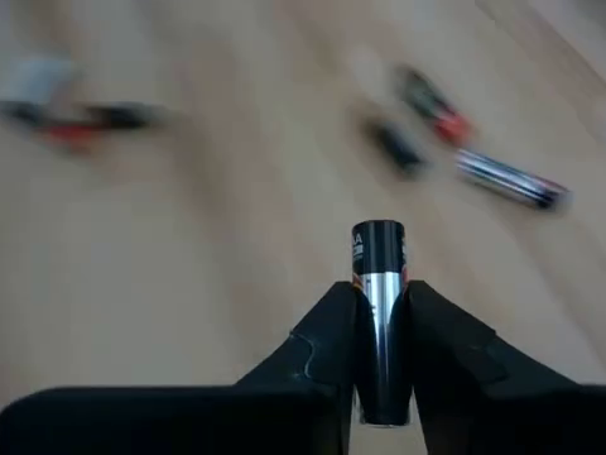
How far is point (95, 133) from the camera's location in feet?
0.830

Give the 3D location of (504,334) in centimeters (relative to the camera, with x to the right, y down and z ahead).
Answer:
(9.0, 4.8, 17.5)

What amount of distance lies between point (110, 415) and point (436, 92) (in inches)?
8.24

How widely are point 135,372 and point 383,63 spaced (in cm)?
20.7

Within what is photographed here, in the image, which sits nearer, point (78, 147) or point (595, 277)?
point (595, 277)

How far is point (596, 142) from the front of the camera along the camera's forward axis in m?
0.193

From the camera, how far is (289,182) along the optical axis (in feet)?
0.719

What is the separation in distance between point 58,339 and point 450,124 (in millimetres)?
226

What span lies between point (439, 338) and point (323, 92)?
186mm

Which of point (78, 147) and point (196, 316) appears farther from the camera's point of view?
point (78, 147)

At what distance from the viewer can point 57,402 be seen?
1.47 inches

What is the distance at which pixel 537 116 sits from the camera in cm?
20.3

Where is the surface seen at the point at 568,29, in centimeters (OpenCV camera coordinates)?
(14.7, -10.9, 21.5)

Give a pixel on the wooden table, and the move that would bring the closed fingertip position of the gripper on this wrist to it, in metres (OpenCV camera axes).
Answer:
(182, 291), offset (-0.079, 0.013, 0.104)

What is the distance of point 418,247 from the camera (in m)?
0.195

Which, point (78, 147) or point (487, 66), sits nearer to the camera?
point (487, 66)

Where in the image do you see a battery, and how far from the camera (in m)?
(379, 303), 0.089 m

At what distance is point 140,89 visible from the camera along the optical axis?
0.845ft

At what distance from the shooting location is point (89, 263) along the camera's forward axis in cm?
22.7
